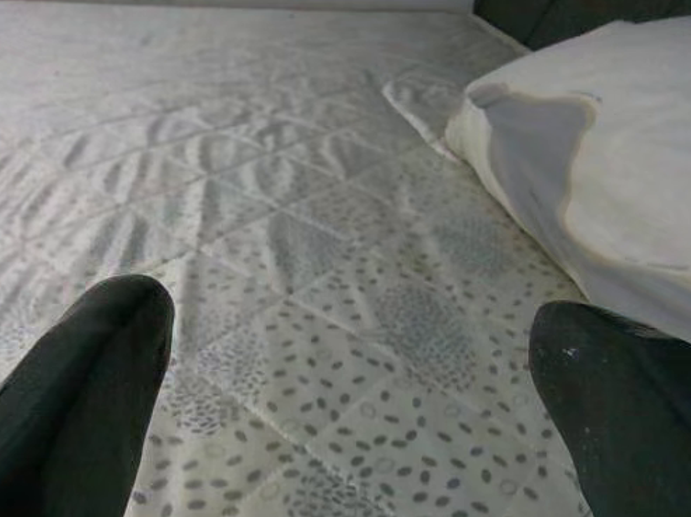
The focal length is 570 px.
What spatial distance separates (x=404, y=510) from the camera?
287 millimetres

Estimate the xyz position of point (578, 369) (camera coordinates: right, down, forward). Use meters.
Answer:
(0.035, 0.017, 0.087)

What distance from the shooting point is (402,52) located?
1.042 meters

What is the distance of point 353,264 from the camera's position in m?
0.471

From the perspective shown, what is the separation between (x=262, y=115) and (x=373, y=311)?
0.409m

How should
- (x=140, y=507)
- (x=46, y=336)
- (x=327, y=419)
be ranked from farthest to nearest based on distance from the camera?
1. (x=327, y=419)
2. (x=140, y=507)
3. (x=46, y=336)

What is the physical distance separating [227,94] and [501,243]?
0.461 meters

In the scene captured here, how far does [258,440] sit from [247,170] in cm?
35.2

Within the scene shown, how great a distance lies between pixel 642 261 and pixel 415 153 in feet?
1.184

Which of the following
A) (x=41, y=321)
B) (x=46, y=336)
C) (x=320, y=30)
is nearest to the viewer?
(x=46, y=336)

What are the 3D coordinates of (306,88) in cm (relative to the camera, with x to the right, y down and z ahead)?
(-5.7, -24.7, 83.9)

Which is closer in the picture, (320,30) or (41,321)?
(41,321)

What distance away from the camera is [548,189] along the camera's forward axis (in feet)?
1.510

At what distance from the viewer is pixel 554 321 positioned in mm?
97

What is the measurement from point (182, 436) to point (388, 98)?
636 millimetres

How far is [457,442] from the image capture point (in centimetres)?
32.7

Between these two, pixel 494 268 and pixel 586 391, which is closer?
pixel 586 391

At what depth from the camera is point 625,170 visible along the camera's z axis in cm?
39.3

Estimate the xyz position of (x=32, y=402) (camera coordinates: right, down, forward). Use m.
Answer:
(-0.035, 0.016, 0.062)

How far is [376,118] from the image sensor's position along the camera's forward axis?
76.3 cm

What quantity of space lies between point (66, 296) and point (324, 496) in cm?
24.2

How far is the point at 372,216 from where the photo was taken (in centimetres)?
54.0

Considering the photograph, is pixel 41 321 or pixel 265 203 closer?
pixel 41 321
